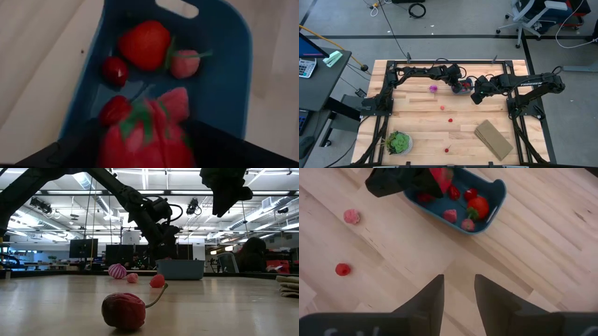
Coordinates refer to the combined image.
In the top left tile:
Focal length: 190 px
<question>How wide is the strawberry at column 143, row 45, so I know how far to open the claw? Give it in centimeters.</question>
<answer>about 3.5 centimetres</answer>
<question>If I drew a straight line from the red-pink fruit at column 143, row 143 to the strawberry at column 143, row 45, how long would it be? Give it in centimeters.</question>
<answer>about 7.9 centimetres</answer>
